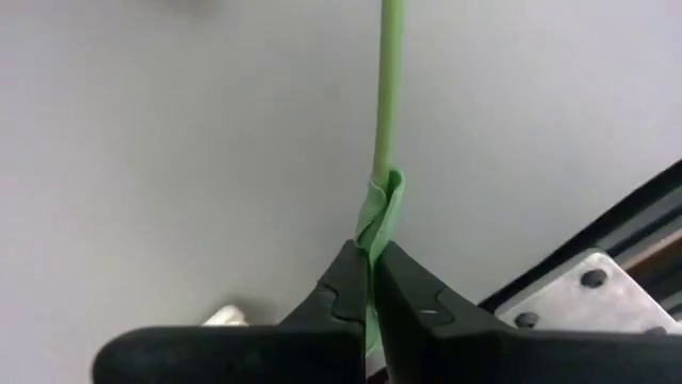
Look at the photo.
Operator: Work out how far the green stem near (382, 127) is from the camera's viewpoint. (Unit: inches) No need to be exact. Digits only.
Robot: 5
Operator: Work out how far the surface at (53, 169) is from the camera's viewpoint. (Unit: inches) No need to be exact. Digits only.
Robot: 5
Operator: Work out how far the surface at (571, 64) is from the camera's viewpoint. (Unit: inches) No need to be exact. Digits only.
Robot: 4
